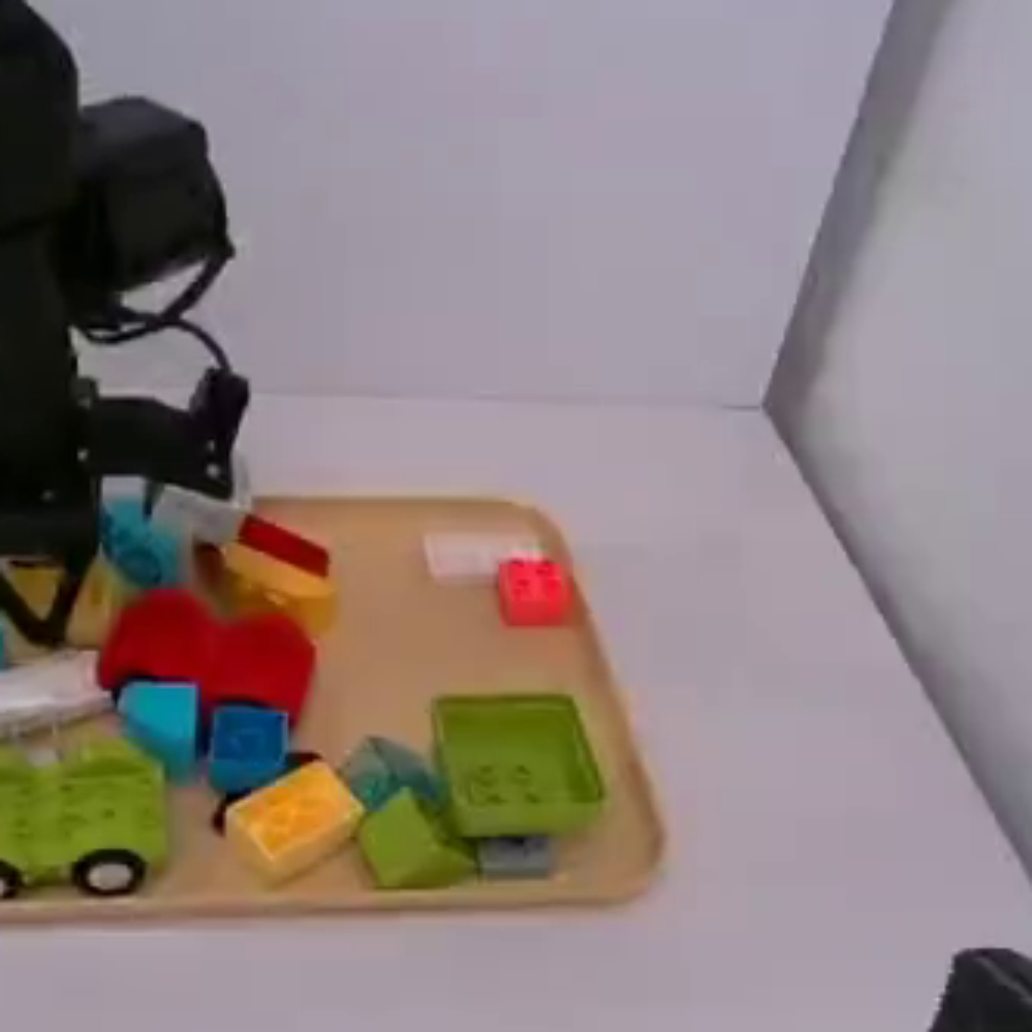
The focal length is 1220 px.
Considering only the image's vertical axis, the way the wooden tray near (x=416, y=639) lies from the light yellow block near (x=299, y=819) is up.
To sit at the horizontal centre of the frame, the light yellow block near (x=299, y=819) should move right.
